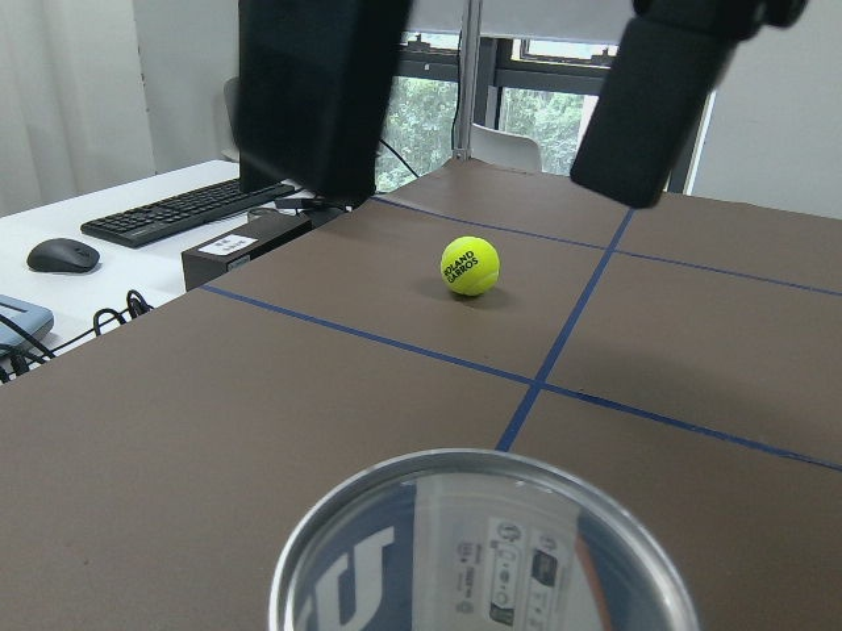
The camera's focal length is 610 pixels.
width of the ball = 2.6in
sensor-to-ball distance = 27.0in
